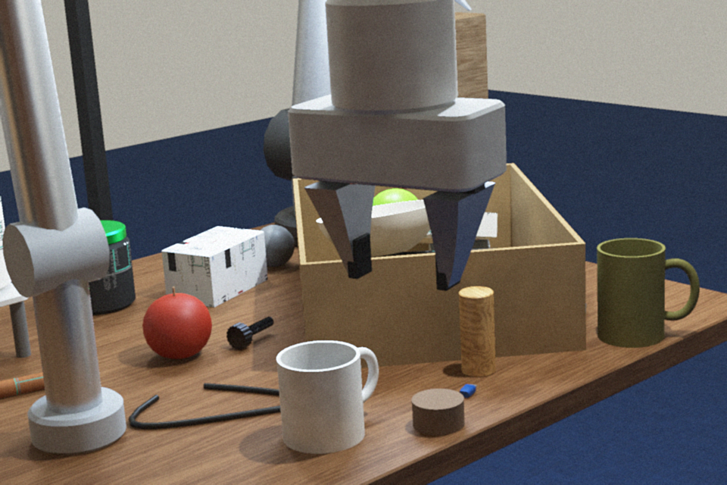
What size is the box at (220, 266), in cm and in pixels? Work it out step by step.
Actual span ≈ 13.9 cm
Edges: (163, 272), (266, 262)
Apparent span = √((266 - 163)² + (272 - 262)²) = 103 px
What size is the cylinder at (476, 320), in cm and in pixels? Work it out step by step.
Actual span ≈ 9.3 cm
Edges: (476, 286), (478, 376)
Apparent span = √((478 - 476)² + (376 - 286)²) = 90 px
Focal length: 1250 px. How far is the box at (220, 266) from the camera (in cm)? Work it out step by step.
Distance from the camera = focal length · actual span / apparent span = 1250 · 13.9 / 103 = 168.7 cm
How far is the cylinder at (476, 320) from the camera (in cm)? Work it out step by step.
Distance from the camera = focal length · actual span / apparent span = 1250 · 9.3 / 90 = 129.2 cm
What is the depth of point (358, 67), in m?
0.69
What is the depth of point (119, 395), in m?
1.21
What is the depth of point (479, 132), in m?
0.69
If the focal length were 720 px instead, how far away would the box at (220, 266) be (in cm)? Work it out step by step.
Distance from the camera = focal length · actual span / apparent span = 720 · 13.9 / 103 = 97.2 cm
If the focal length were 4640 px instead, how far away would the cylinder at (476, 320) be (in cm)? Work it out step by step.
Distance from the camera = focal length · actual span / apparent span = 4640 · 9.3 / 90 = 479.5 cm
